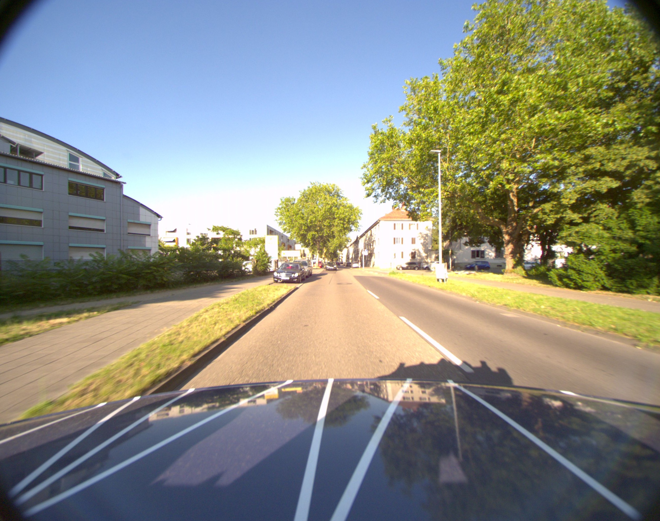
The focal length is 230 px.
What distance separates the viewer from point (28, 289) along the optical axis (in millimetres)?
7689

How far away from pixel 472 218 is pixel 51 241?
1542 inches

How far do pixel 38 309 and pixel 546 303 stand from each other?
16.8m

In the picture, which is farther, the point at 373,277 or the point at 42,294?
the point at 373,277

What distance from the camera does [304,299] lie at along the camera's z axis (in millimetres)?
9876

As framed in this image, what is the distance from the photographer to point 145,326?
5623 millimetres

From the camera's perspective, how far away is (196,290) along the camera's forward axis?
11.9 m

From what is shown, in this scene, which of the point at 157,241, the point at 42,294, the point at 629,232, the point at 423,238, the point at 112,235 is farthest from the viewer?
the point at 423,238

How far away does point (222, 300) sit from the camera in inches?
364

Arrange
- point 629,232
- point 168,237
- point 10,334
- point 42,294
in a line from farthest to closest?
point 168,237 → point 629,232 → point 42,294 → point 10,334

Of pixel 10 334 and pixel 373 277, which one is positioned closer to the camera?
pixel 10 334

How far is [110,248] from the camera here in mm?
25536

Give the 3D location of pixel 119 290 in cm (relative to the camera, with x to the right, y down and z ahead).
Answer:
(-893, 114, 976)

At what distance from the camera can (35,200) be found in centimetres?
2084

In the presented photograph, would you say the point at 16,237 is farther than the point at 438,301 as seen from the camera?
Yes

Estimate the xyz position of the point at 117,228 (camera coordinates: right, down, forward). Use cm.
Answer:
(-2405, -393, 2611)

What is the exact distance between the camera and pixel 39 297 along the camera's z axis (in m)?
7.69

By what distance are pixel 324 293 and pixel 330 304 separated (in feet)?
8.76

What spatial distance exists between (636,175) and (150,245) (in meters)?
40.5

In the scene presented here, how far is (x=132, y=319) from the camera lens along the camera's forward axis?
6.18m

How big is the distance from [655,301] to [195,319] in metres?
16.1

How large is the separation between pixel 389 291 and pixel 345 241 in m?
62.9

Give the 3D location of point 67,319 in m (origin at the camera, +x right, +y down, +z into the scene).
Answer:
(-6.69, 1.43, 5.88)
